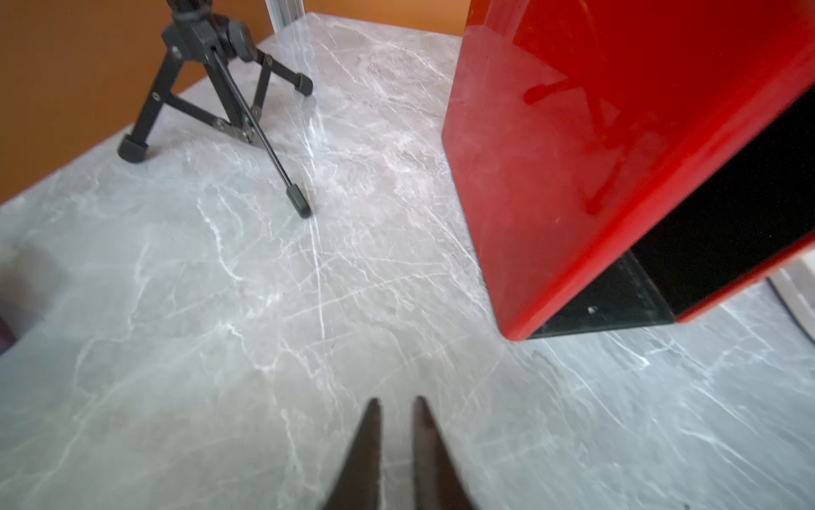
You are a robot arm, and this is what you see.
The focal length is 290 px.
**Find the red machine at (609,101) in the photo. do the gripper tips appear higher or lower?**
lower

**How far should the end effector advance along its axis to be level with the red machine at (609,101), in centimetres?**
~2.8 centimetres

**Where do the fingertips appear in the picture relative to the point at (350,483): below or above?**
above

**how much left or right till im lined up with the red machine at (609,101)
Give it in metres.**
0.060 metres to the right

